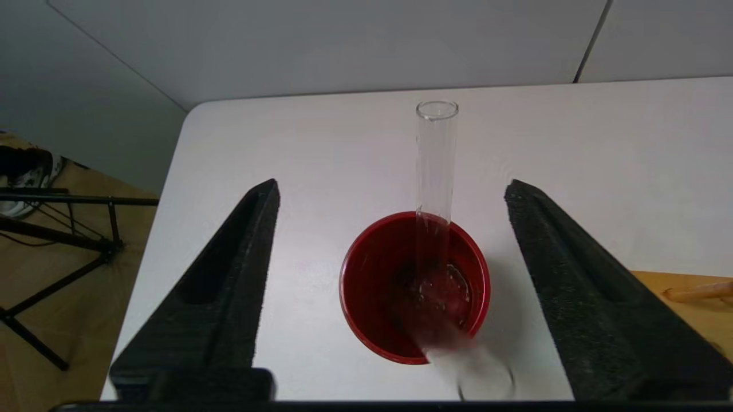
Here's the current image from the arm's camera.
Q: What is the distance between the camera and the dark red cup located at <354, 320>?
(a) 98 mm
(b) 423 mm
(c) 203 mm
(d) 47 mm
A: c
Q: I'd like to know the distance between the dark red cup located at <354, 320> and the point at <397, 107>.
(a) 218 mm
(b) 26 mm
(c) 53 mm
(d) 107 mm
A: a
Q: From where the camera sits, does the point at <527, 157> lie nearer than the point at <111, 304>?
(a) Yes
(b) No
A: a
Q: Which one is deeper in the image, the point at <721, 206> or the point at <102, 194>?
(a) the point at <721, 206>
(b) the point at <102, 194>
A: b
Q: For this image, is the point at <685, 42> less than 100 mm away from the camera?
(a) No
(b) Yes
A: a
